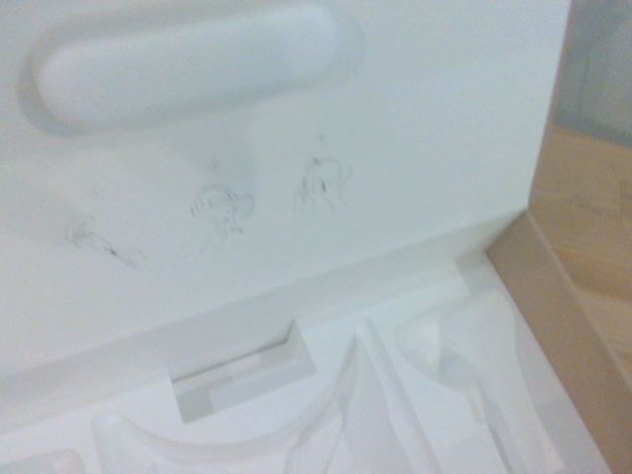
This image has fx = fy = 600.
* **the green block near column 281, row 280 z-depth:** No green block visible.
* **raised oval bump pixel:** column 189, row 63
